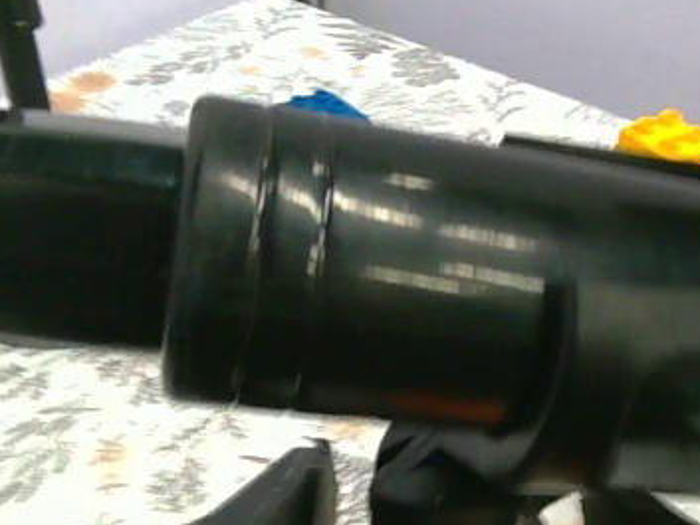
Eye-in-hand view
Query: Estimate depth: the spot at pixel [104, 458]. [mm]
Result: 353
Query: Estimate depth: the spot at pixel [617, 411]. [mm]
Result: 85
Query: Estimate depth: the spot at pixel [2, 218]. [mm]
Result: 88
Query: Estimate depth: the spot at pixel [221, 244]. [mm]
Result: 82
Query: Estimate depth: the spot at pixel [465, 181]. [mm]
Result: 86
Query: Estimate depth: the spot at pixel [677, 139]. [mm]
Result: 368
